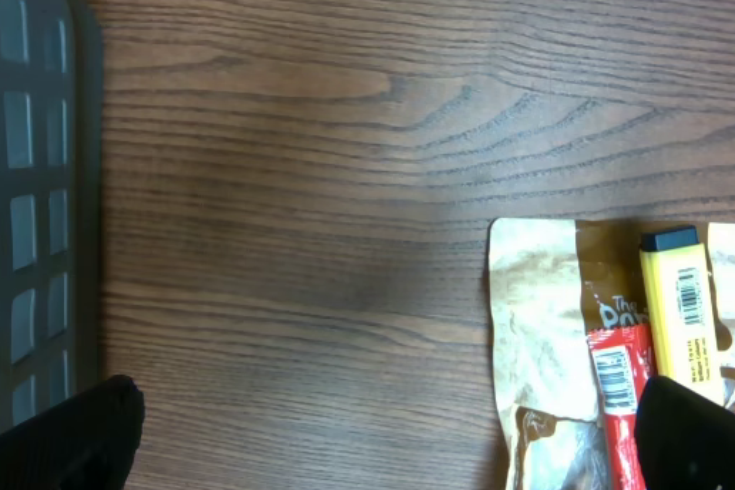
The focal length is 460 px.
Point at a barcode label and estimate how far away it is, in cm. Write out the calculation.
Position in the image: (688, 275)
Edge pixels: (688, 268), (691, 323)
Span in pixels = √((691 − 688)² + (323 − 268)²) = 55 px
Real span ≈ 2.5 cm
Depth = focal length × real span / span in pixels = 460 × 2.5 / 55 = 20.9 cm
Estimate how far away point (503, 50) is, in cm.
22.6
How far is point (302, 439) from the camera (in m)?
0.266
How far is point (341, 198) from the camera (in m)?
0.240
